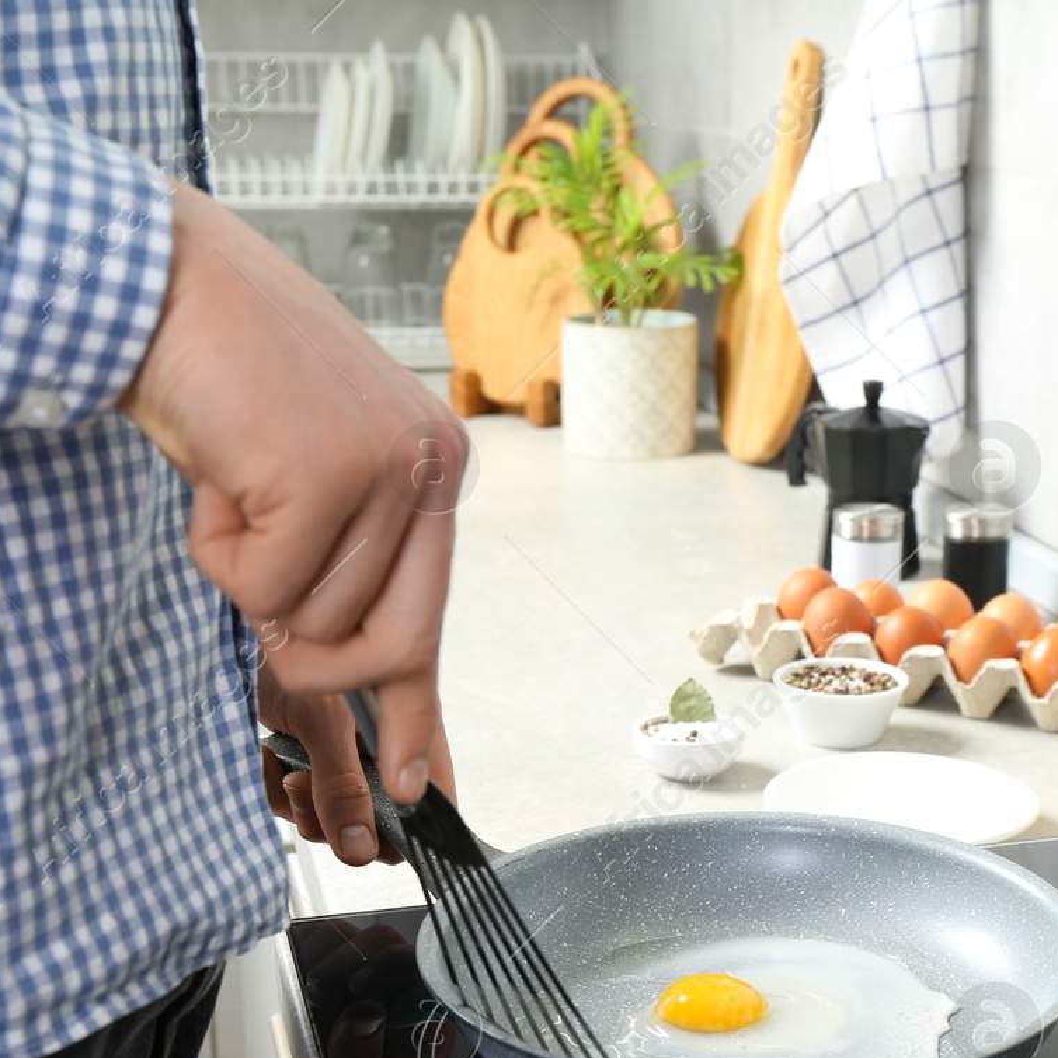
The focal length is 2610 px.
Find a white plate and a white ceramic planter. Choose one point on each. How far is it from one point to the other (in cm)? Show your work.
White plate: pixel (909, 793), depth ≈ 136.6 cm
White ceramic planter: pixel (629, 386), depth ≈ 210.5 cm
Gap in the image plane ≈ 35.9 cm
Depth gap = 210.5 - 136.6 = 73.9 cm
Distance = √(gap in the image plane² + depth gap²) = √(35.9² + 73.9²) = 82.2 cm
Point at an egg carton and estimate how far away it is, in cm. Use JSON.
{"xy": [935, 665], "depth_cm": 148.8}
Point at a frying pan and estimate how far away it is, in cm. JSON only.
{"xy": [779, 897], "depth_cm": 113.8}
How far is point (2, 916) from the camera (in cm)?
88.5
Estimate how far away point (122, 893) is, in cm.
92.0
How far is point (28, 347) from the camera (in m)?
0.82
